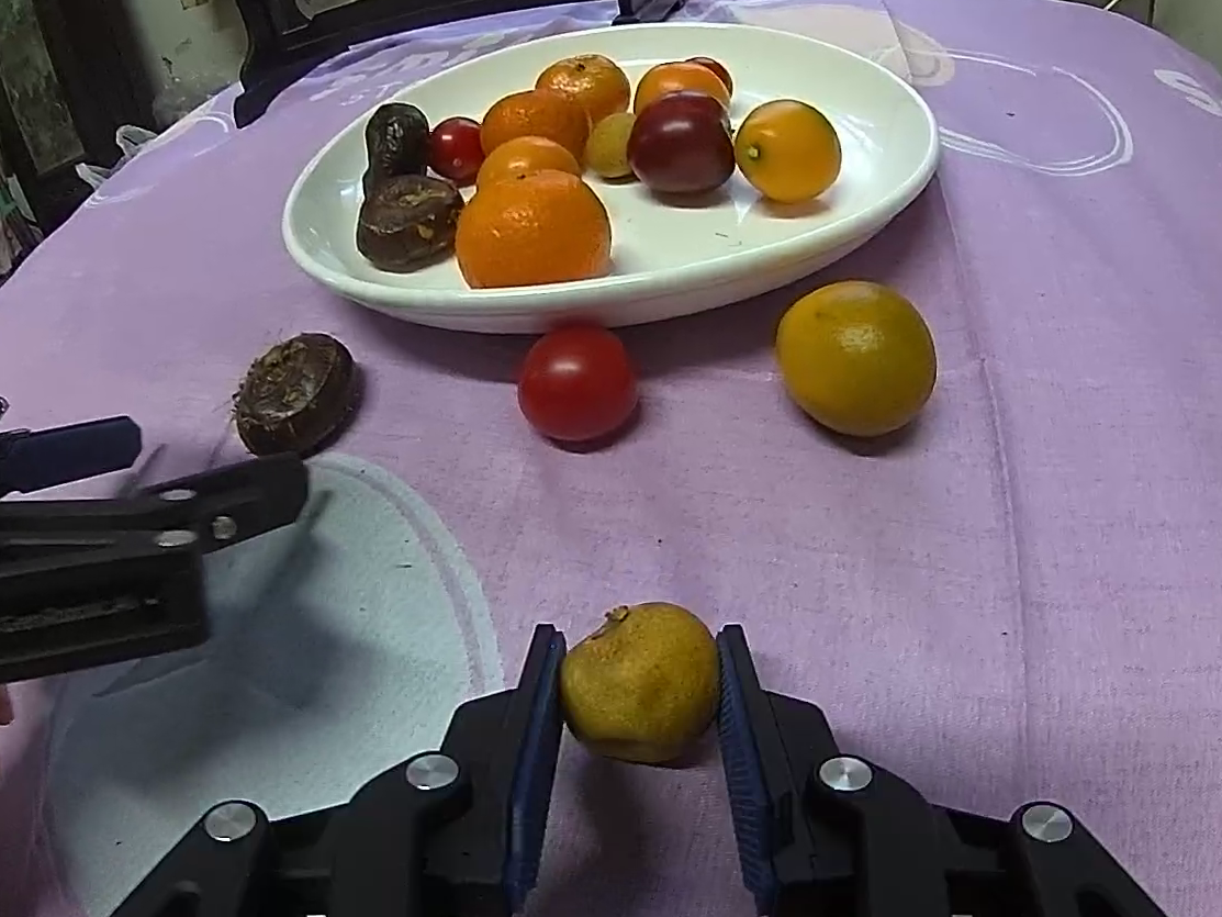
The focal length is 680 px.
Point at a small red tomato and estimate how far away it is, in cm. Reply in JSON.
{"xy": [579, 383], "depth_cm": 16.1}
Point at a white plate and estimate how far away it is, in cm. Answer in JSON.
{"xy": [664, 244], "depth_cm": 21.6}
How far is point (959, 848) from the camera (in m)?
0.066
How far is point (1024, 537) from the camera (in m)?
0.139
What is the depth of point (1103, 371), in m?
0.162
